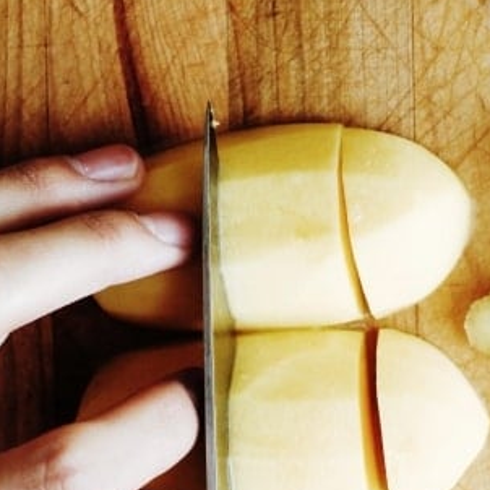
the spot at (41, 96) camera depth	56.1 cm
the peeled potato at (318, 427) camera depth	53.2 cm
the knife camera depth	52.7 cm
the spot at (133, 438) camera depth	51.7 cm
the spot at (258, 270) camera depth	53.8 cm
the spot at (135, 227) camera depth	53.5 cm
estimated 3D distance, the spot at (133, 438) to the peeled potato at (318, 427)	4.7 cm
Euclidean the knife at (218, 450)–the spot at (135, 227)	5.9 cm
